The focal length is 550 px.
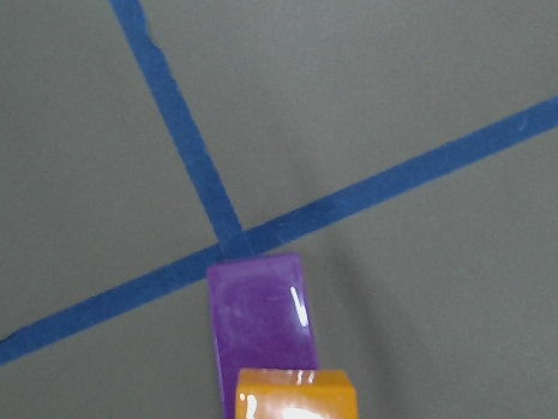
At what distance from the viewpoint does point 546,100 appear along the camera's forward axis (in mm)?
201

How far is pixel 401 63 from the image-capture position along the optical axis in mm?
201

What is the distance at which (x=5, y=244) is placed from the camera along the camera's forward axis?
0.659 feet

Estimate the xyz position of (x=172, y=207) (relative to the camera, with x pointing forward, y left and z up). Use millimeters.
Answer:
(201, 39, 1)

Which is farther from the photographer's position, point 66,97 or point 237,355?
point 66,97

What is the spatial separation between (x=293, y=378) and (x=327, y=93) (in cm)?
10.5

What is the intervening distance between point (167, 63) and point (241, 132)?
0.037 m

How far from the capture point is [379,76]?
201 mm

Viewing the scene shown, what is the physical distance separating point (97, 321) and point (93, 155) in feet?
0.201

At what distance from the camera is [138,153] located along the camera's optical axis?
0.201m

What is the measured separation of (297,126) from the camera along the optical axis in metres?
0.201

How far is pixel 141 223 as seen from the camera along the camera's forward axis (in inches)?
7.90

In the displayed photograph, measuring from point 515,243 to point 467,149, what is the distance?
3.7 centimetres

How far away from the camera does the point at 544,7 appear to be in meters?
0.201

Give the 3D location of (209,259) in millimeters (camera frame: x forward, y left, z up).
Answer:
(200, 25, -18)

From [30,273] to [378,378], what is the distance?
0.437 ft

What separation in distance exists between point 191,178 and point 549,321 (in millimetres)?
136

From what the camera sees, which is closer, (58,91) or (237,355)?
(237,355)

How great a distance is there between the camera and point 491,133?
0.657 ft

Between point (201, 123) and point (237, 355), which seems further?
point (201, 123)

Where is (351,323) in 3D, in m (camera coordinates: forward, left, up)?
(0.199, -0.026, -0.041)
